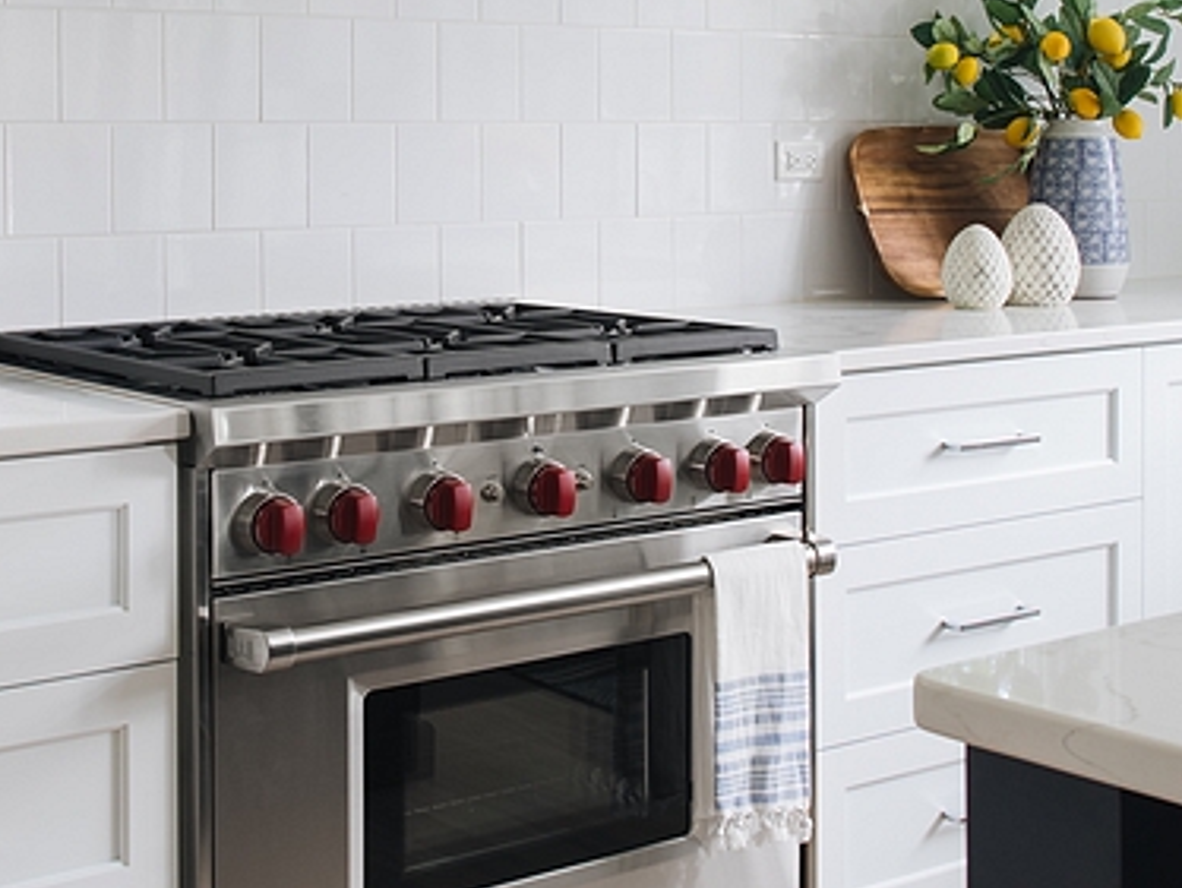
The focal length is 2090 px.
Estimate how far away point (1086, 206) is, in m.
3.553
